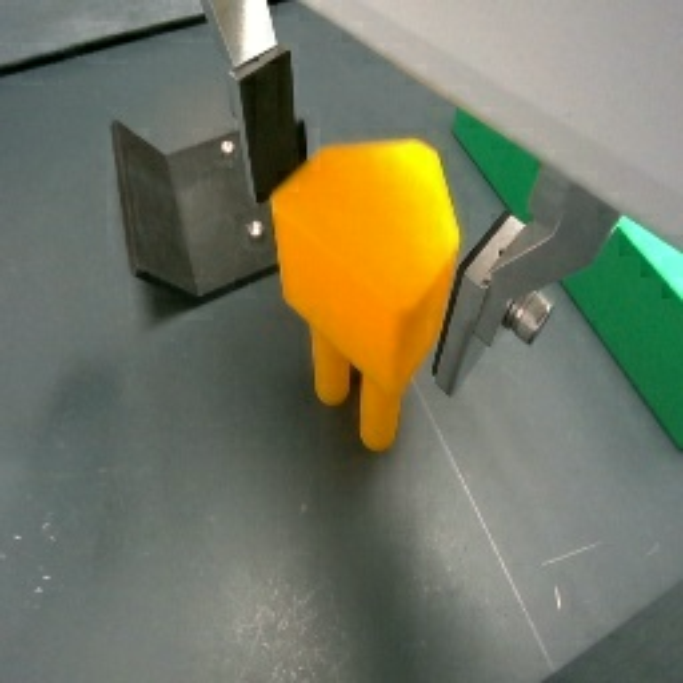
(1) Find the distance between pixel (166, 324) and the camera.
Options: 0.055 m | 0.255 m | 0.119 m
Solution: 0.255 m
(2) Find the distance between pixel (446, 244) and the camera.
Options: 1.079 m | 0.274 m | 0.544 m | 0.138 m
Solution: 0.138 m
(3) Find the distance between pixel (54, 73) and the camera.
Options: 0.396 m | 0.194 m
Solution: 0.396 m
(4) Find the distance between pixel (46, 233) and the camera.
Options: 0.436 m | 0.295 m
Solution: 0.295 m
